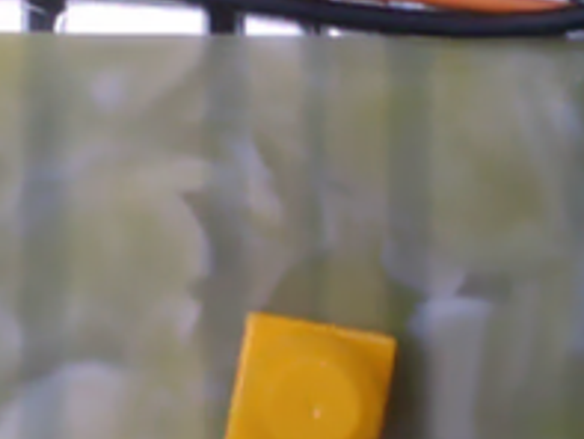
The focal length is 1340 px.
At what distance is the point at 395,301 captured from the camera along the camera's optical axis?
293 mm

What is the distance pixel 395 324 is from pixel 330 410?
4.3cm

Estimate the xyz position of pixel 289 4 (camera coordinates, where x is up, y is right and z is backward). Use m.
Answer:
(0.047, -0.001, -0.291)

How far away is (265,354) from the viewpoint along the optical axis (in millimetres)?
265

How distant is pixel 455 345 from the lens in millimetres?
293

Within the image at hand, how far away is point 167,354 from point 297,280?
3.3cm

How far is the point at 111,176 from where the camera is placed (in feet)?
0.959

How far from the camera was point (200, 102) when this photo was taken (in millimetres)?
293

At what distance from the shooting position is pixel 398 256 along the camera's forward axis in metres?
0.293

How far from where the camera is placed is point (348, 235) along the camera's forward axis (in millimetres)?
293

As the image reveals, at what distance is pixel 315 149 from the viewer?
294 millimetres

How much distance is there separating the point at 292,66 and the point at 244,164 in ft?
0.078

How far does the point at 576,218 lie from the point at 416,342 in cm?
4.5

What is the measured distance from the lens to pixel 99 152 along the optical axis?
11.51 inches

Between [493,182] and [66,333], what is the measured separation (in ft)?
0.325

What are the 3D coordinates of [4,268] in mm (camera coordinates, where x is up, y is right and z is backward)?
(-11, -63, -291)

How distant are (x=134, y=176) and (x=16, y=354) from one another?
0.046m

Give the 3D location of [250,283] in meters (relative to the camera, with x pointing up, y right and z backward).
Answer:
(-0.014, -0.009, -0.292)
